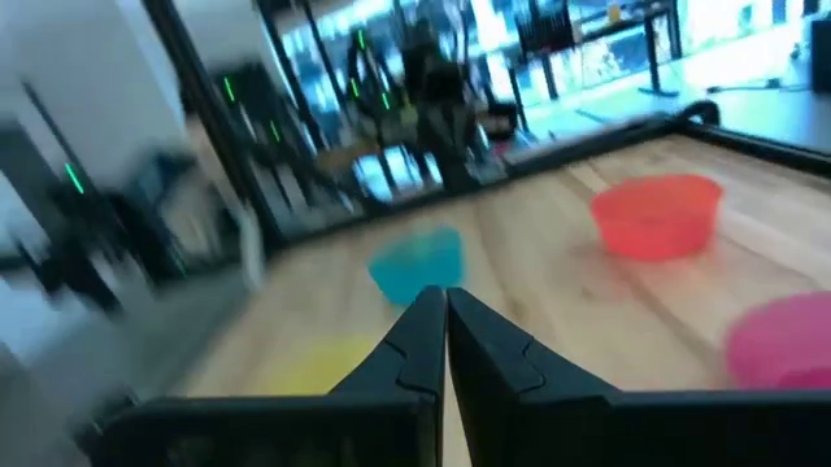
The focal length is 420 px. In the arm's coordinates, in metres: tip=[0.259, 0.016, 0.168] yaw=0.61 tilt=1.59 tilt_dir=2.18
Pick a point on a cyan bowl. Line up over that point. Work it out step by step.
Cyan bowl: at (418, 263)
Where the gripper would land: below the image
Error right in the image ≈ -0.054 m
Error up in the image ≈ 0.337 m
Image right, in the arm's axes = (cos(yaw), sin(yaw)) = (cos(0.61), sin(0.61)) = (0.820, 0.573)
Image up, in the arm's axes = (-sin(yaw), cos(yaw)) = (-0.573, 0.820)
Move = error right * image right + error up * image up = -0.054 * (0.820, 0.573) + 0.337 * (-0.573, 0.820) = (-0.237, 0.245) m
Goal = tip + move = (0.259, 0.016) + (-0.237, 0.245) = (0.022, 0.261) m
Length of the move = sqrt((-0.237)^2 + 0.245^2) = 0.341 m
Lined up before moving (within 0.02 m)? 0.341 >= 0.02, so no
